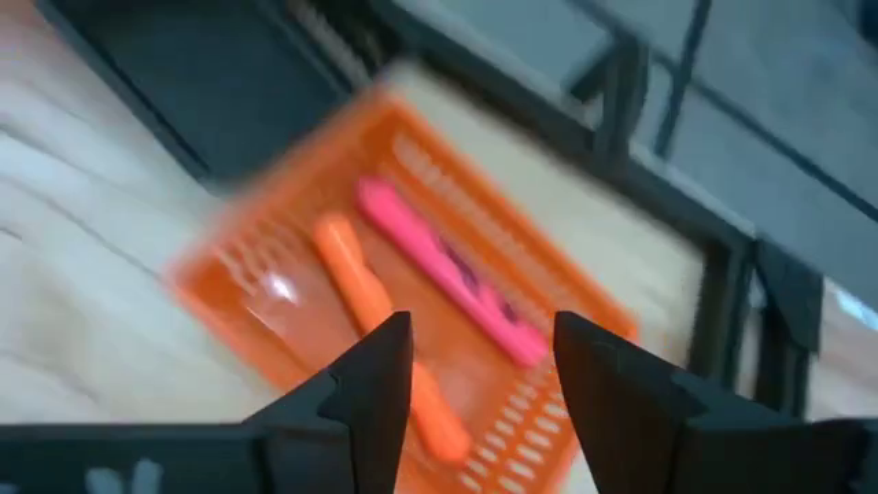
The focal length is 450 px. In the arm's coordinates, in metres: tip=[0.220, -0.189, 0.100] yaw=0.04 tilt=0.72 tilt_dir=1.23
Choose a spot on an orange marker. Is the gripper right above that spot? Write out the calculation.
Orange marker: pixel (365, 297)
Spot straight below the gripper: (387, 354)
Error right in the picture: about -0.015 m
Error up in the picture: about 0.023 m
Picture right, in the arm's axes = (cos(yaw), sin(yaw)) = (cos(0.04), sin(0.04)) = (0.999, 0.040)
Picture up, in the arm's axes = (-sin(yaw), cos(yaw)) = (-0.040, 0.999)
Move = error right * picture right + error up * picture up = -0.015 * (0.999, 0.040) + 0.023 * (-0.040, 0.999) = (-0.016, 0.022) m
Target = tip + move = (0.220, -0.189) + (-0.016, 0.022) = (0.204, -0.167) m
Length of the move = sqrt((-0.016)^2 + 0.022^2) = 0.027 m
Lined up (within 0.02 m)? 0.027 >= 0.02, so no
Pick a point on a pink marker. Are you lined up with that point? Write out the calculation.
Pink marker: pixel (439, 268)
Spot straight below the gripper: (387, 354)
Error right in the picture: about 0.021 m
Error up in the picture: about 0.039 m
Picture right, in the arm's axes = (cos(yaw), sin(yaw)) = (cos(0.04), sin(0.04)) = (0.999, 0.040)
Picture up, in the arm's axes = (-sin(yaw), cos(yaw)) = (-0.040, 0.999)
Move = error right * picture right + error up * picture up = 0.021 * (0.999, 0.040) + 0.039 * (-0.040, 0.999) = (0.019, 0.040) m
Target = tip + move = (0.220, -0.189) + (0.019, 0.040) = (0.239, -0.149) m
Length of the move = sqrt(0.019^2 + 0.040^2) = 0.044 m
Lined up (within 0.02 m)? 0.044 >= 0.02, so no
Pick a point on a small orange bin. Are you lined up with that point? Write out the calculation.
Small orange bin: pixel (275, 261)
Spot straight below the gripper: (387, 354)
Error right in the picture: about -0.054 m
Error up in the picture: about 0.035 m
Picture right, in the arm's axes = (cos(yaw), sin(yaw)) = (cos(0.04), sin(0.04)) = (0.999, 0.040)
Picture up, in the arm's axes = (-sin(yaw), cos(yaw)) = (-0.040, 0.999)
Move = error right * picture right + error up * picture up = -0.054 * (0.999, 0.040) + 0.035 * (-0.040, 0.999) = (-0.055, 0.033) m
Target = tip + move = (0.220, -0.189) + (-0.055, 0.033) = (0.165, -0.156) m
Length of the move = sqrt((-0.055)^2 + 0.033^2) = 0.064 m
Lined up (within 0.02 m)? 0.064 >= 0.02, so no
